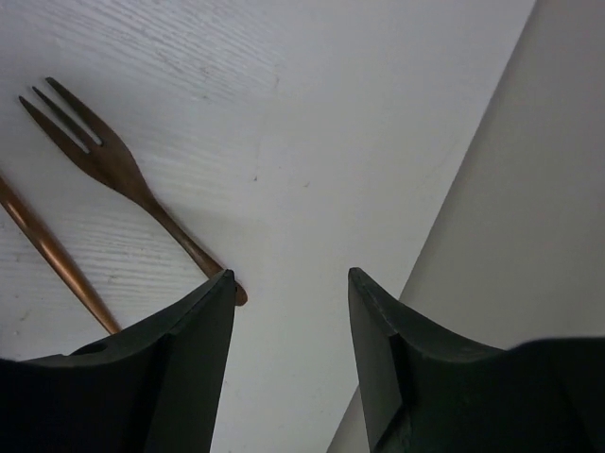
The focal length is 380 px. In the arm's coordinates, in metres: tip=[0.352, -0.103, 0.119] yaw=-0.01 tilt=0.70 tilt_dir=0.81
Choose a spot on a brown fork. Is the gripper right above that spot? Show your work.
Brown fork: at (108, 162)
Where the gripper would land: (216, 210)
Gap right in the picture ≈ -0.054 m
Gap up in the picture ≈ 0.035 m
Picture right, in the arm's axes = (cos(yaw), sin(yaw)) = (cos(-0.01), sin(-0.01)) = (1.000, -0.010)
Picture up, in the arm's axes = (-sin(yaw), cos(yaw)) = (0.010, 1.000)
Move = gap right * picture right + gap up * picture up = -0.054 * (1.000, -0.010) + 0.035 * (0.010, 1.000) = (-0.054, 0.036) m
Target = tip + move = (0.352, -0.103) + (-0.054, 0.036) = (0.298, -0.067) m
Distance to move = sqrt((-0.054)^2 + 0.036^2) = 0.065 m
Lined up (within 0.02 m)? 0.065 >= 0.02, so no
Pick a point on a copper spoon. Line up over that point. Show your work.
Copper spoon: at (39, 235)
Where the gripper would land: (216, 210)
Gap right in the picture ≈ -0.091 m
Gap up in the picture ≈ 0.004 m
Picture right, in the arm's axes = (cos(yaw), sin(yaw)) = (cos(-0.01), sin(-0.01)) = (1.000, -0.010)
Picture up, in the arm's axes = (-sin(yaw), cos(yaw)) = (0.010, 1.000)
Move = gap right * picture right + gap up * picture up = -0.091 * (1.000, -0.010) + 0.004 * (0.010, 1.000) = (-0.091, 0.005) m
Target = tip + move = (0.352, -0.103) + (-0.091, 0.005) = (0.261, -0.098) m
Distance to move = sqrt((-0.091)^2 + 0.005^2) = 0.091 m
Lined up before moving (within 0.02 m)? 0.091 >= 0.02, so no
